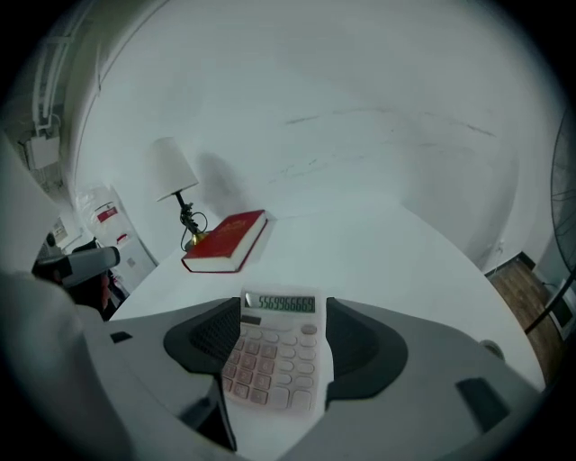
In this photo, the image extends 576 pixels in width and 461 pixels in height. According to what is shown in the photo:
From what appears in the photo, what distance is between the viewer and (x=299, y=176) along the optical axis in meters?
0.421

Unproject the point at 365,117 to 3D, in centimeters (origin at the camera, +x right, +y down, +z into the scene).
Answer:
(22.8, -32.7, 29.6)

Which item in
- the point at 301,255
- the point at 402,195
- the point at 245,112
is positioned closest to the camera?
the point at 301,255

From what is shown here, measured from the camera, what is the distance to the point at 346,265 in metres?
0.249

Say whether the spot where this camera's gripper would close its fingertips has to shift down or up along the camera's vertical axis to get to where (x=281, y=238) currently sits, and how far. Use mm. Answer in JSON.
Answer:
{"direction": "up", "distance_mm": 28}

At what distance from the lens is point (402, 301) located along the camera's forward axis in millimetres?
152

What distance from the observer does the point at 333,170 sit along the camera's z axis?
0.394 metres

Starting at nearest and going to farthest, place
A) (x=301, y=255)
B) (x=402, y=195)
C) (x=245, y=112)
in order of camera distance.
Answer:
1. (x=301, y=255)
2. (x=245, y=112)
3. (x=402, y=195)

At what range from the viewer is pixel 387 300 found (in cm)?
16.2

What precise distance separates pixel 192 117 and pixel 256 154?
0.985ft

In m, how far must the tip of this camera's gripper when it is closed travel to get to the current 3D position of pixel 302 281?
0.145

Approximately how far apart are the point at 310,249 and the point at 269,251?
10.5 centimetres

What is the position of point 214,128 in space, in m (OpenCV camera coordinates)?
(-0.249, -0.346, 0.368)

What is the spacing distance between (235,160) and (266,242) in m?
0.301

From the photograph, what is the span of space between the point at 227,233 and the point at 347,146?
44.7 centimetres

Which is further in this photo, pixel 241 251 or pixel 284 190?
pixel 284 190

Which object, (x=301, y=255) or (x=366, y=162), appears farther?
(x=366, y=162)

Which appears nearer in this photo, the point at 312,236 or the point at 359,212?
the point at 312,236

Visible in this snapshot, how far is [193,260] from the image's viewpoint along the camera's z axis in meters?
0.302

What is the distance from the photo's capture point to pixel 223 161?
426 millimetres

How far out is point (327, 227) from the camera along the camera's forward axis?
387 millimetres

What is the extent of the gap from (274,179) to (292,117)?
0.666 ft

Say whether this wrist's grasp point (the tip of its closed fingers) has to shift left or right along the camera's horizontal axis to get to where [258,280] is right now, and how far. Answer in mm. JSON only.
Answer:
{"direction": "left", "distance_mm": 52}

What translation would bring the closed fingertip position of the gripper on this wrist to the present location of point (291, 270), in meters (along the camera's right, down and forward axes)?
(0.015, 0.031, 0.164)

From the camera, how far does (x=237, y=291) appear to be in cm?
24.8

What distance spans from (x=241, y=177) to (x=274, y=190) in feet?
0.410

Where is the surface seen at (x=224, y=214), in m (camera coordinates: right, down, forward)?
(-0.262, -0.061, 0.533)
